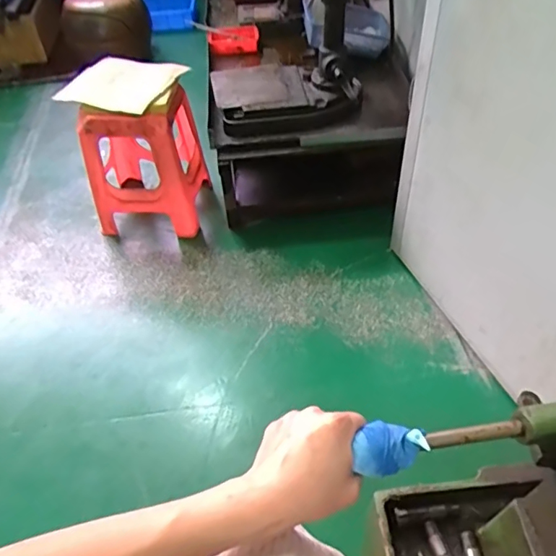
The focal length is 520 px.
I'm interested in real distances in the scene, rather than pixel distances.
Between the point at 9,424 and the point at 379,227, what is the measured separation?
1.376 meters

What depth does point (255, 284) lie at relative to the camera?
1.789 metres

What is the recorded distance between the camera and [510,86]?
1122mm

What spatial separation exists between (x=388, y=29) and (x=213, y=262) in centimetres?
114.0

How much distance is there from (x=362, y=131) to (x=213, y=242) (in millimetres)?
676

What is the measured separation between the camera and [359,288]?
174.3 centimetres

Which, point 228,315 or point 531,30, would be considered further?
point 228,315

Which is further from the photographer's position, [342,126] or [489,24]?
[342,126]

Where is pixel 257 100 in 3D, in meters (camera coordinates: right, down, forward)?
(-0.071, -0.613, 1.807)

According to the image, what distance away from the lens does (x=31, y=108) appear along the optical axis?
2.316 m

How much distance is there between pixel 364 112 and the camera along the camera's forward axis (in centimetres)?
189.5

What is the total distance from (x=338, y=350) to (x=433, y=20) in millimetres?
915

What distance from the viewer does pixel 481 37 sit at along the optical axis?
44.19 inches

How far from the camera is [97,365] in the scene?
62.49 inches

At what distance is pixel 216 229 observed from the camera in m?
2.054

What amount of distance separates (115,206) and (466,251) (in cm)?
117.5

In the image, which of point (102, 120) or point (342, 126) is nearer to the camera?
point (102, 120)

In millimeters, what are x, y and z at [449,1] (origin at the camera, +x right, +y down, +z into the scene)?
(375, -606, 1148)

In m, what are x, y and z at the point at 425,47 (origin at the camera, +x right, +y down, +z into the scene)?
(0.356, -0.556, 1.263)

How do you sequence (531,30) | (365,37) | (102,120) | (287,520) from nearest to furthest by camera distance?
(287,520) → (531,30) → (102,120) → (365,37)

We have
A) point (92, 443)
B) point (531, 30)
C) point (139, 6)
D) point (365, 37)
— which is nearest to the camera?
point (531, 30)

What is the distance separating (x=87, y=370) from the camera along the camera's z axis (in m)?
1.567

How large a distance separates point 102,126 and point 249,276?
67.1 cm
